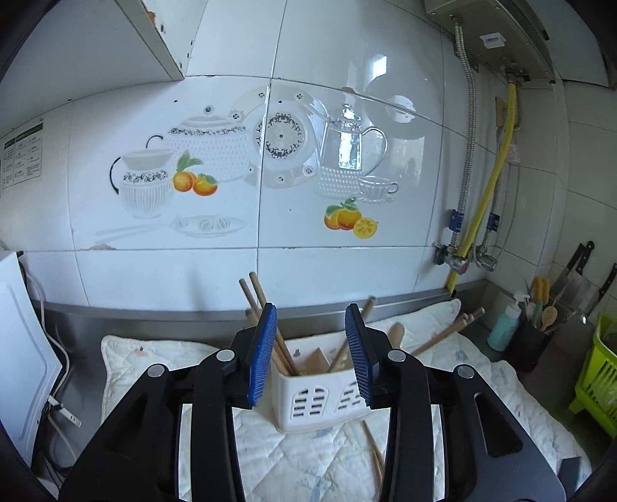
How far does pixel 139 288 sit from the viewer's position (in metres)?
0.31

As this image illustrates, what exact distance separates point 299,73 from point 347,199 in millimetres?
209

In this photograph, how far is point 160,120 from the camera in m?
0.24

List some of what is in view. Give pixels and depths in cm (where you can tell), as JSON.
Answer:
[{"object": "white utensil holder", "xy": [320, 398], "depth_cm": 24.7}, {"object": "yellow hose", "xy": [484, 200], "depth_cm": 40.1}, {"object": "green basket", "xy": [597, 382]}, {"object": "teal bottle", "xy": [505, 326], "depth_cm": 42.5}]

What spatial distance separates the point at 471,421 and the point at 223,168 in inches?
13.32

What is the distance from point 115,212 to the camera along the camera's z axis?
25.8cm

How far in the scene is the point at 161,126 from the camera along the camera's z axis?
24.2 centimetres

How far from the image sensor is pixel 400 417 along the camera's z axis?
0.163 ft

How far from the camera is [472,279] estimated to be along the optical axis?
0.55 metres

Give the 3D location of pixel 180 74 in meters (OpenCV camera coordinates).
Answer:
(-0.166, -0.224, 0.206)

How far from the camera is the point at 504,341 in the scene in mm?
425

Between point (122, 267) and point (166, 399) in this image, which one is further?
point (122, 267)

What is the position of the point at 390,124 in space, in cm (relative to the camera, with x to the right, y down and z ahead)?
(13.2, -20.8, 34.0)

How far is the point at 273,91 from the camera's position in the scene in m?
0.27

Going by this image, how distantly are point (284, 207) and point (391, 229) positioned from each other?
19.8 cm

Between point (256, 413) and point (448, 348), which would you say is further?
point (448, 348)

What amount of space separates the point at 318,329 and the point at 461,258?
31.6cm

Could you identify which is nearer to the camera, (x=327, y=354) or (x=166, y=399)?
(x=166, y=399)
